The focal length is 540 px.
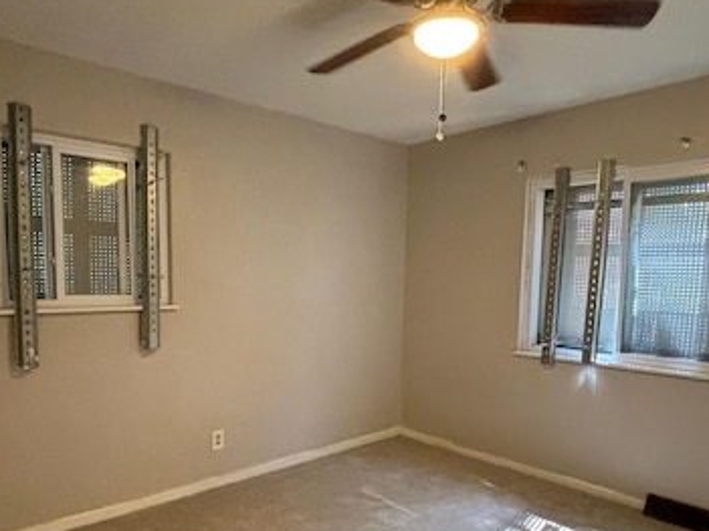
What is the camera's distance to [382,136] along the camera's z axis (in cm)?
407

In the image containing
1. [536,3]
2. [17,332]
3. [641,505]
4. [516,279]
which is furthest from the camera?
[516,279]

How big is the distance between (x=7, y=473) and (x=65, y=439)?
0.93 feet

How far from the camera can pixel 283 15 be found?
2238mm

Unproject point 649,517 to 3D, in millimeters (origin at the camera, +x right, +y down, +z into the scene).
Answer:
(1606, 1391, 2838)

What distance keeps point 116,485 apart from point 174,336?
33.9 inches

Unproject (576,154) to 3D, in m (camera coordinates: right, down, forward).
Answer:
(1.32, -0.63, 3.38)

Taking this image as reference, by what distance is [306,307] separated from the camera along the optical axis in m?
3.65

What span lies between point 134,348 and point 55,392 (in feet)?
1.44

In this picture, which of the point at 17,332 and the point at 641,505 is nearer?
the point at 17,332

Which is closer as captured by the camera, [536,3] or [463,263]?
[536,3]

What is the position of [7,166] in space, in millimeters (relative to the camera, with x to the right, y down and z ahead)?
(-1561, -427, 2411)

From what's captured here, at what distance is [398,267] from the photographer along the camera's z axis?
4278 millimetres

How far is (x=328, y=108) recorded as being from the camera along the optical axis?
3423mm

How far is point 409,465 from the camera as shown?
3.55 m

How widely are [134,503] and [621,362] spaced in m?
2.88

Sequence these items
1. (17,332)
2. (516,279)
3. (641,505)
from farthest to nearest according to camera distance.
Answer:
(516,279), (641,505), (17,332)

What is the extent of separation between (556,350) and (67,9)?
310cm

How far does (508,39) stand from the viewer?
2.45m

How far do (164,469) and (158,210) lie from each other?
1.45 meters

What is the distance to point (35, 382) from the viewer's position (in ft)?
8.04

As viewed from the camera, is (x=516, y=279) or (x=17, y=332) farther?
(x=516, y=279)

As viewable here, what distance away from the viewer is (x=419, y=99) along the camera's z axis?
3.24 metres
